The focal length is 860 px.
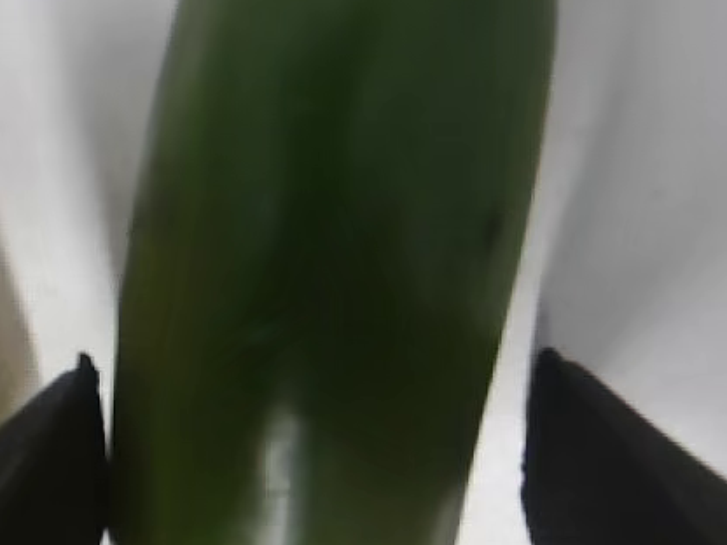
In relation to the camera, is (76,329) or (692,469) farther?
(76,329)

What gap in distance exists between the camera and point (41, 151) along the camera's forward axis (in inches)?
4.75

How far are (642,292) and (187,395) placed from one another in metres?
0.062

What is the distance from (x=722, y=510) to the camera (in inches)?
3.33

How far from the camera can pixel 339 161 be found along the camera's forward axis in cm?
8.0

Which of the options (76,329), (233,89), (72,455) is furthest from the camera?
(76,329)

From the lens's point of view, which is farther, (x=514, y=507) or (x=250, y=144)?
(x=514, y=507)

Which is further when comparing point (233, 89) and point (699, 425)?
point (699, 425)

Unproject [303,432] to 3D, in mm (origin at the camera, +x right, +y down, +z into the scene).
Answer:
(-6, 16, 88)

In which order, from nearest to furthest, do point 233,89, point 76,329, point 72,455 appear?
point 233,89
point 72,455
point 76,329

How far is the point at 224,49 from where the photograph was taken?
8.1cm

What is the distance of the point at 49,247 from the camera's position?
0.127 meters

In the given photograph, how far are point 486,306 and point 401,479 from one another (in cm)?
2.1

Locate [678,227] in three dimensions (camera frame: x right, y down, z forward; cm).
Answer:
(4.0, -0.6, 11.2)

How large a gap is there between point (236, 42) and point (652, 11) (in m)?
0.052

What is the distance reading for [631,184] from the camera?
0.363 ft

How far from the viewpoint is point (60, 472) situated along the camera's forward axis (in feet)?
0.327

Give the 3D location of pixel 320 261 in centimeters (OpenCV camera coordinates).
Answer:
(-0.4, -0.1, 8.3)

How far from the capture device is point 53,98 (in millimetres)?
117

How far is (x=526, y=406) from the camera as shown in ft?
0.404

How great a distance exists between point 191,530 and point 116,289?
4.6 centimetres

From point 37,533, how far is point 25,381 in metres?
0.049
